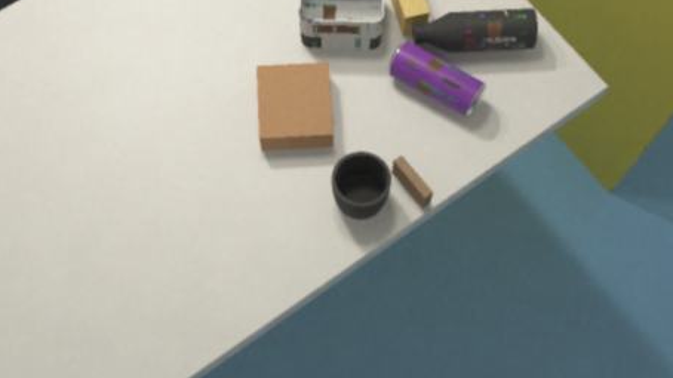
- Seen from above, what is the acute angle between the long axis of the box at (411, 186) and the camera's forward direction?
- 37°.
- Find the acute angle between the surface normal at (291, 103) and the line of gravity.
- 0°.
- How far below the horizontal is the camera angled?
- 66°.
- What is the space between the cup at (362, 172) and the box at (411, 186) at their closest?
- 17 millimeters.
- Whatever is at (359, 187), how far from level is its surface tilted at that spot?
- 0°.
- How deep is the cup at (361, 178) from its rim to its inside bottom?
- 54 millimeters.
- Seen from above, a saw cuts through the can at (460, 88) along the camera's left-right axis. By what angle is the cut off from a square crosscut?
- 58°.
